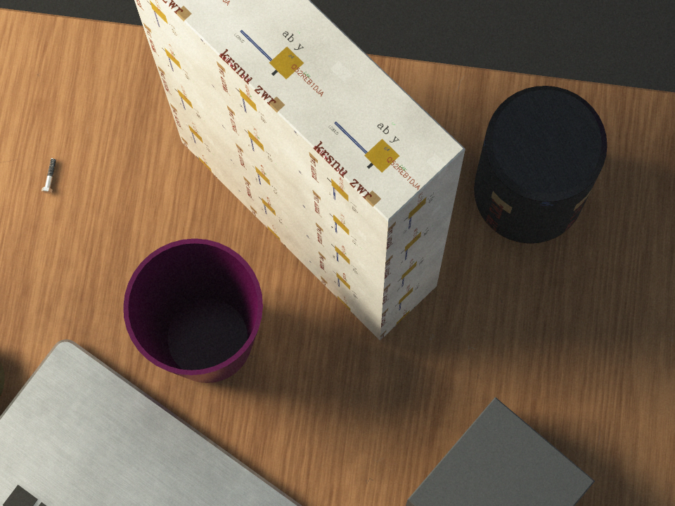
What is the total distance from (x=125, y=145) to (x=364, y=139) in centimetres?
35.3

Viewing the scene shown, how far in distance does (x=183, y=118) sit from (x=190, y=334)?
0.475 feet

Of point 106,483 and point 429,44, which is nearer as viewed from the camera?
point 106,483

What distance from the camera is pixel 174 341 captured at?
42.52 inches

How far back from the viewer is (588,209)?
43.42 inches

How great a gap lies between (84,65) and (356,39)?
2.593ft

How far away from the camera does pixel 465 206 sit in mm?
1104

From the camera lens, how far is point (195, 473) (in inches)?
41.38

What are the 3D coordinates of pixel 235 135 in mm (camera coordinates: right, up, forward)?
(-58, 67, 942)

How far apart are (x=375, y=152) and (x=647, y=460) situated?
0.367 metres

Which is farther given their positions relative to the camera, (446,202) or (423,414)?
(423,414)

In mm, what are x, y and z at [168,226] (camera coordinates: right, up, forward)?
(-113, 18, 1103)

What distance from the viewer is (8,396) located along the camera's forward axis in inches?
42.39

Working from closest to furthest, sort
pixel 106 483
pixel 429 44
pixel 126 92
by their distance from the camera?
pixel 106 483, pixel 126 92, pixel 429 44

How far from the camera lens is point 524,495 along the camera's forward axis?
1005 millimetres

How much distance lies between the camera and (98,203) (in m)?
1.108

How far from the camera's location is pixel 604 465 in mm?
1061

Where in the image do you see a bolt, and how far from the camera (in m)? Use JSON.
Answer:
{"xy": [49, 177], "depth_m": 1.107}

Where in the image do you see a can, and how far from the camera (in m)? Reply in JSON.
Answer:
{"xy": [538, 163], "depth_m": 0.996}
